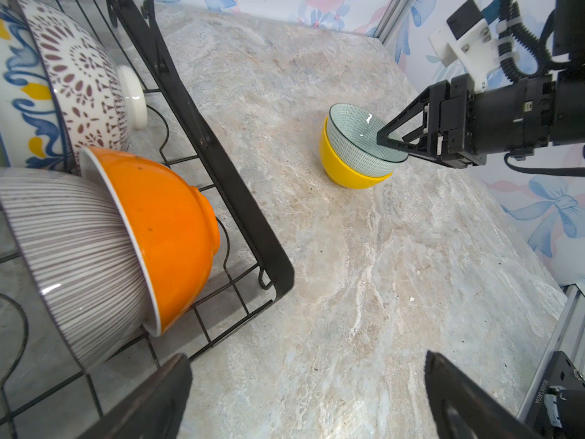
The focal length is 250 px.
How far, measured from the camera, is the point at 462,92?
8.83 inches

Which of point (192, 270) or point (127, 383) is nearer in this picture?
point (192, 270)

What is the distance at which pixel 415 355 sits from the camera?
0.269 m

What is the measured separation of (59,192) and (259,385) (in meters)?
0.186

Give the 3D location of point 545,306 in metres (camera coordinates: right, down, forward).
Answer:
(0.435, 0.140, 0.387)

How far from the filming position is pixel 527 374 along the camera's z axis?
0.313 m

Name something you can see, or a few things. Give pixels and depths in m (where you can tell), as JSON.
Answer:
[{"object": "white ribbed bowl", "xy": [74, 247], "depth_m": 0.114}, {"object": "yellow bowl", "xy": [343, 172], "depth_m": 0.297}, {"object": "blue-and-yellow patterned bowl", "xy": [5, 76]}, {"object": "brown-patterned bowl", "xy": [81, 76], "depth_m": 0.163}, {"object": "orange bowl", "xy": [165, 228], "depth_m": 0.132}]

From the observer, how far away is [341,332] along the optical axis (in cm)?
25.1

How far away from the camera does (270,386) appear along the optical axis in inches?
8.31

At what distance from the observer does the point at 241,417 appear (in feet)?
0.644

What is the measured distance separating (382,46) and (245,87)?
0.434 m

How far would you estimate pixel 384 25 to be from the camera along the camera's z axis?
1.979 feet

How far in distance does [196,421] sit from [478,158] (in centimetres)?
34.0

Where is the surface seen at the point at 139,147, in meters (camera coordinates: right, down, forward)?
(-0.152, -0.067, 0.259)

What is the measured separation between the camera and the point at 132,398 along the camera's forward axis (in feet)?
0.239

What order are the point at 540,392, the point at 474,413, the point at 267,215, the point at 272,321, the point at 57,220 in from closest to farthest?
1. the point at 474,413
2. the point at 57,220
3. the point at 272,321
4. the point at 267,215
5. the point at 540,392

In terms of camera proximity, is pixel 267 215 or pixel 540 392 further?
pixel 540 392

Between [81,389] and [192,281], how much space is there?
0.113m
